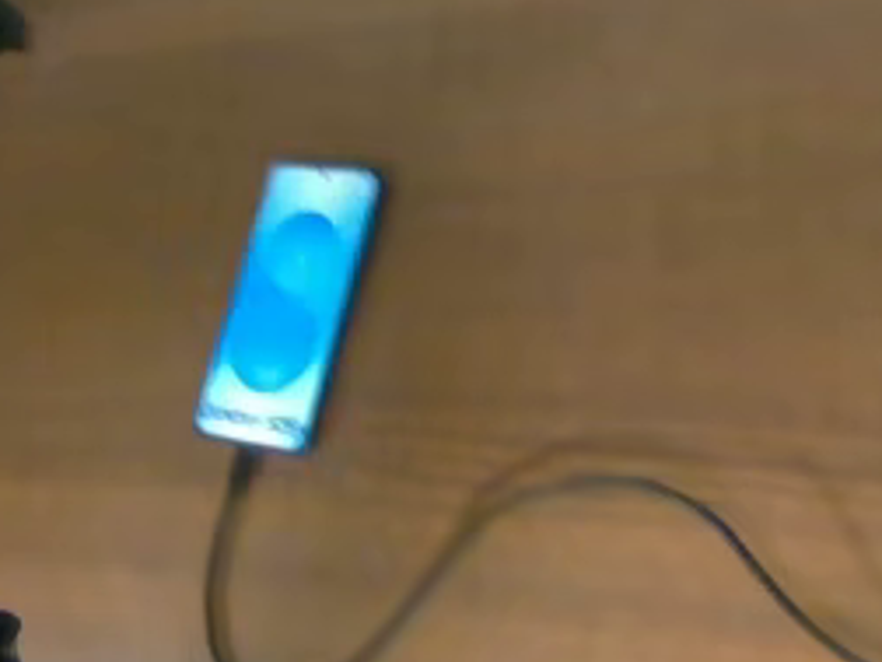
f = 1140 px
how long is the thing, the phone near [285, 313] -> around 0.157 meters
